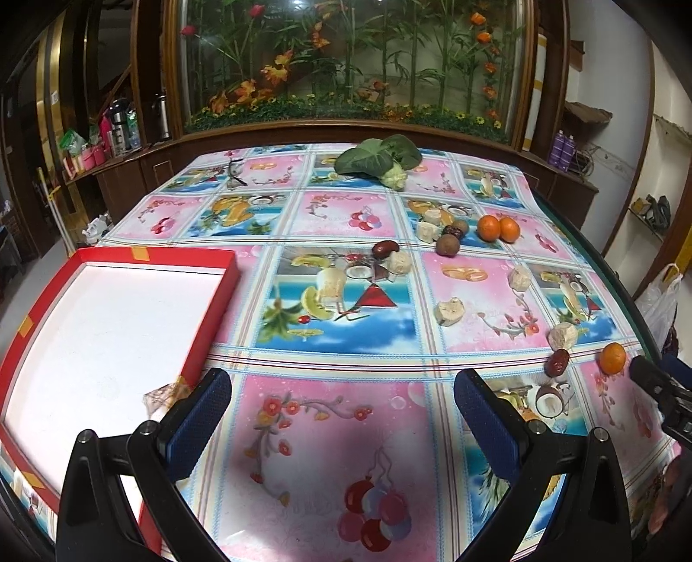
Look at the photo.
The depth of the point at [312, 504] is 4.2 inches.
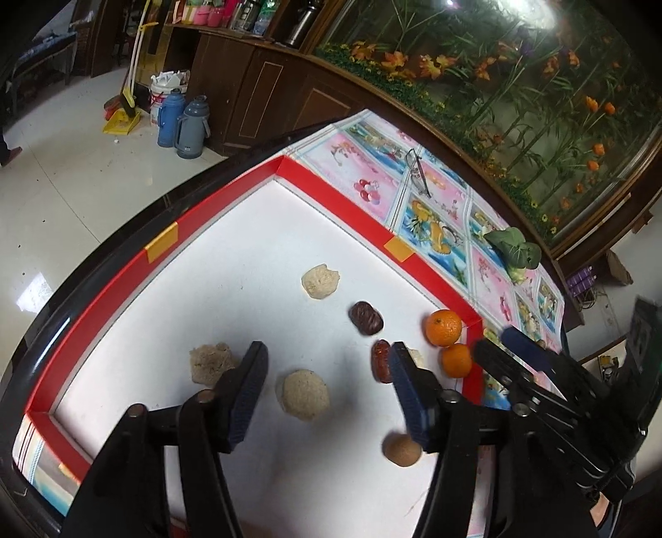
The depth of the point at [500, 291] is 13.6 inches.
